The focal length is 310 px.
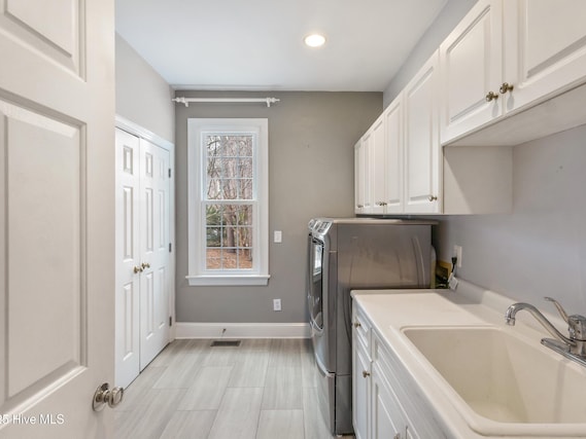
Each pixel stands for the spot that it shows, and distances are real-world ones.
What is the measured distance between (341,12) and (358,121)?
1.34m

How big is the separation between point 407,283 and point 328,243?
595mm

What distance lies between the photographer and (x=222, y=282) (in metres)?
3.25

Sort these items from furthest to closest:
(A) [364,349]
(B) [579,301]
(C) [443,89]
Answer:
1. (A) [364,349]
2. (C) [443,89]
3. (B) [579,301]

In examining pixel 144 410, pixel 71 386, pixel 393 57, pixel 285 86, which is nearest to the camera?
pixel 71 386

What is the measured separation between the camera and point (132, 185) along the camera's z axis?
8.11ft

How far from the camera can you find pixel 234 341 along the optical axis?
3.17 metres

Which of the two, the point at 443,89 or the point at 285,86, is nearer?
the point at 443,89

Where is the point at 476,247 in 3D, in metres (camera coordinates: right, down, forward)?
(1.03, 0.16, 1.69)

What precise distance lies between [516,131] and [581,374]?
2.72 ft

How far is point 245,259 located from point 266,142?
127cm

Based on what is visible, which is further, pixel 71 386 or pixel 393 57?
pixel 393 57

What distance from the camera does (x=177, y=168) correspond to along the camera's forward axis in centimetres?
326

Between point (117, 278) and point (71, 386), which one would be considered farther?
point (117, 278)

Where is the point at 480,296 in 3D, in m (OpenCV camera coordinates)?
(1.00, 0.41, 1.60)

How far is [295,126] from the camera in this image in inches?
127

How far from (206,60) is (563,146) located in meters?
2.55

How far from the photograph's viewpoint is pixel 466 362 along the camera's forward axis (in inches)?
49.1

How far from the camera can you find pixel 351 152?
10.6ft

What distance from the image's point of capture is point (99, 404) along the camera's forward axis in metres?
0.81

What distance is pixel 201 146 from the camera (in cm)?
328

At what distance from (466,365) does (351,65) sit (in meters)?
2.43

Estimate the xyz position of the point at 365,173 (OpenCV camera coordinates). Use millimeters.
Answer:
(656, -420, 2751)
